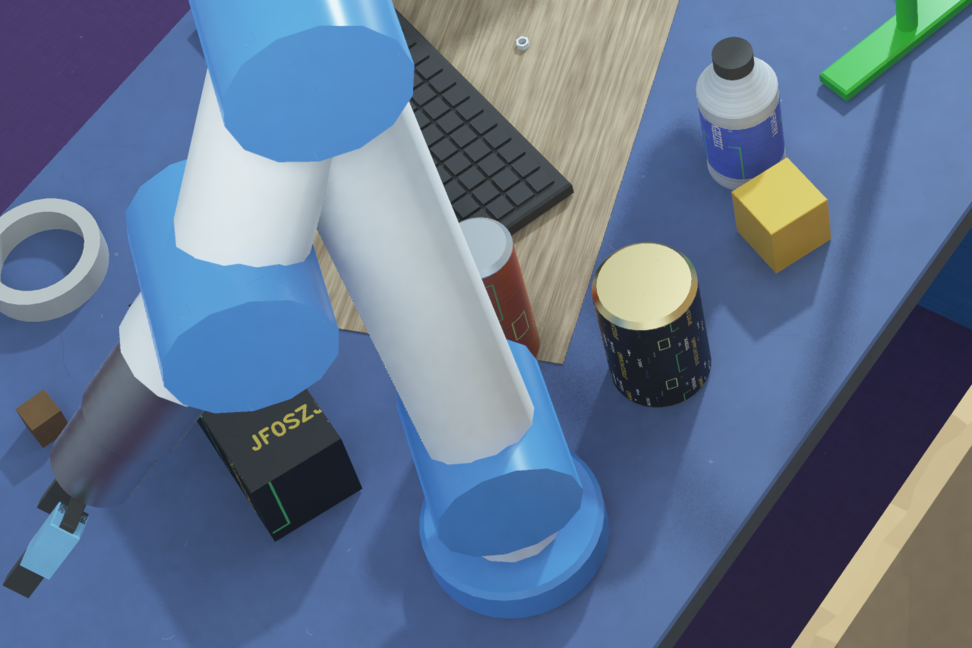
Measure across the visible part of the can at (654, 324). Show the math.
Real span ≈ 7.2 cm
Edge pixels: (601, 334), (703, 315)
Span in pixels = √((703 − 601)² + (334 − 315)²) = 104 px
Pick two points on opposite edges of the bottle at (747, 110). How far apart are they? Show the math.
Real span ≈ 5.9 cm
Edge pixels: (700, 118), (780, 106)
Span in pixels = √((780 − 700)² + (118 − 106)²) = 81 px
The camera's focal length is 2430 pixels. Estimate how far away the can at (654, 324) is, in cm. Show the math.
Depth = focal length × real span ÷ span in pixels = 2430 × 7.2 ÷ 104 = 168.2 cm
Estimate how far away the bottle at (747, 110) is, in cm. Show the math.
Depth = focal length × real span ÷ span in pixels = 2430 × 5.9 ÷ 81 = 177.0 cm
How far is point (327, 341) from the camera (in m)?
1.326
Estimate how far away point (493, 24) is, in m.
1.980
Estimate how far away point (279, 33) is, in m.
1.176
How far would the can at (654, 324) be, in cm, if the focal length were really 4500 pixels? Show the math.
Depth = focal length × real span ÷ span in pixels = 4500 × 7.2 ÷ 104 = 311.5 cm
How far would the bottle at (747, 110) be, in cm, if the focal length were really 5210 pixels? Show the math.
Depth = focal length × real span ÷ span in pixels = 5210 × 5.9 ÷ 81 = 379.5 cm
